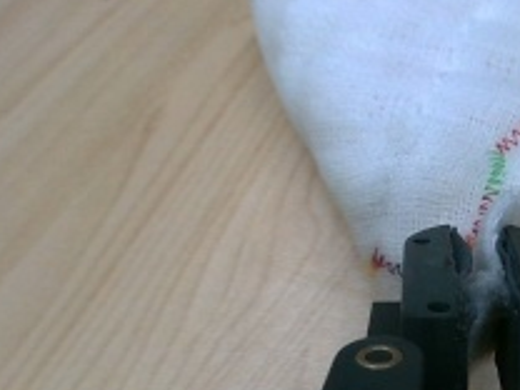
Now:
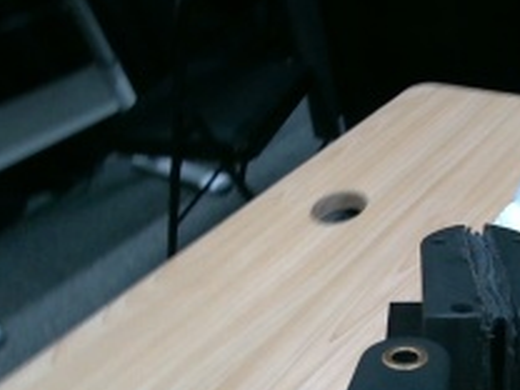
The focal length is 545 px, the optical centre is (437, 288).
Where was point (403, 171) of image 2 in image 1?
out of view
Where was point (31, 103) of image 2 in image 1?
out of view
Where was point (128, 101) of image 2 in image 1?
out of view
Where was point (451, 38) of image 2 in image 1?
out of view
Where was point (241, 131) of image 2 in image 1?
out of view
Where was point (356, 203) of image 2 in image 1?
out of view
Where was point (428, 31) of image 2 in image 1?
out of view
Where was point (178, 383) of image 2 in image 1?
out of view
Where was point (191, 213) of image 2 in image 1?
out of view
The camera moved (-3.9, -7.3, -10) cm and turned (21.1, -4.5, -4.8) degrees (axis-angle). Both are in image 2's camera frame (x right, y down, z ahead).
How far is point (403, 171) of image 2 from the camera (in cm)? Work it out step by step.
Same point in image 1: out of view, so can't triangulate
Estimated depth ≈ 50.7 cm
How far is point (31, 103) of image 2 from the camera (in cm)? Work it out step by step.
Same point in image 1: out of view, so can't triangulate
Estimated depth ≈ 172.3 cm
